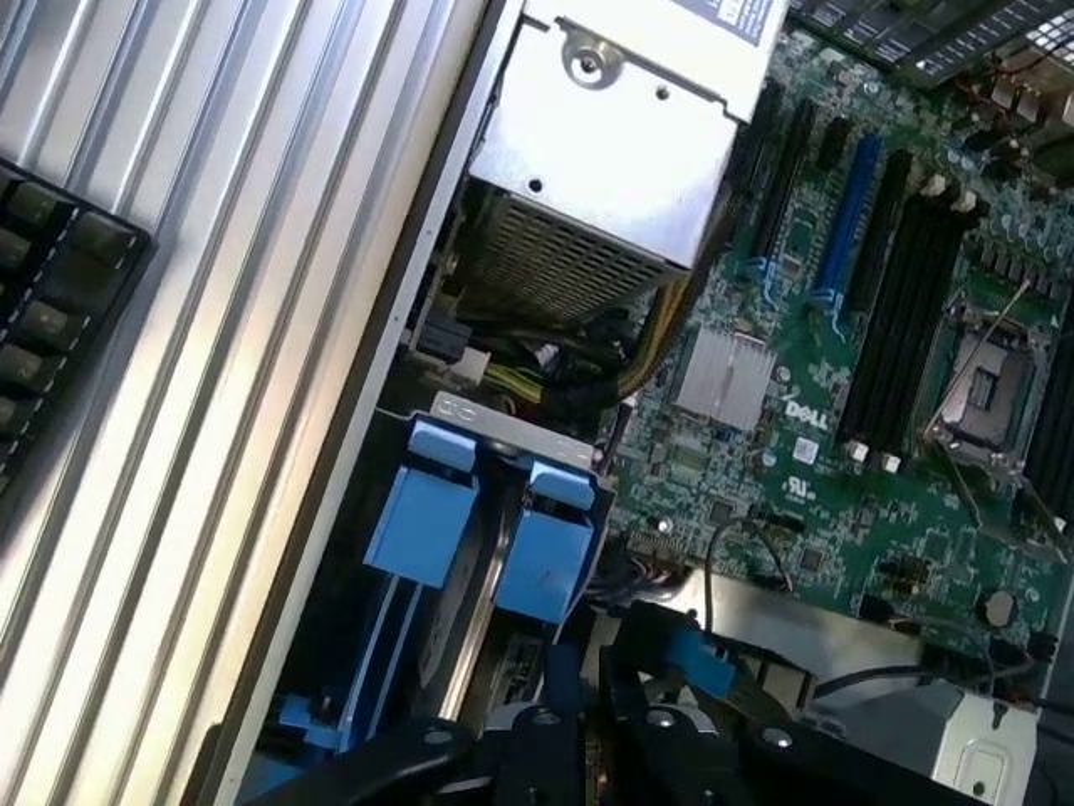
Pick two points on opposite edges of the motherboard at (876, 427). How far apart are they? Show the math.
Physical size ~ 27.6 cm
Endpoints: (814, 605), (983, 125)
Size in the image = sqrt((983 - 814)**2 + (605 - 125)**2) = 509 px
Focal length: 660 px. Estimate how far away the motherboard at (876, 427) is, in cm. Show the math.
Distance from the camera = focal length * physical size / size in the image = 660 * 27.6 / 509 = 35.8 cm
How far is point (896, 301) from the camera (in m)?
0.349
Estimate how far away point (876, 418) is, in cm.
34.5
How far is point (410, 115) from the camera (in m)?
0.321
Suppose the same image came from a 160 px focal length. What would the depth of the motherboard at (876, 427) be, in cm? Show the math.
Distance from the camera = focal length * physical size / size in the image = 160 * 27.6 / 509 = 8.7 cm
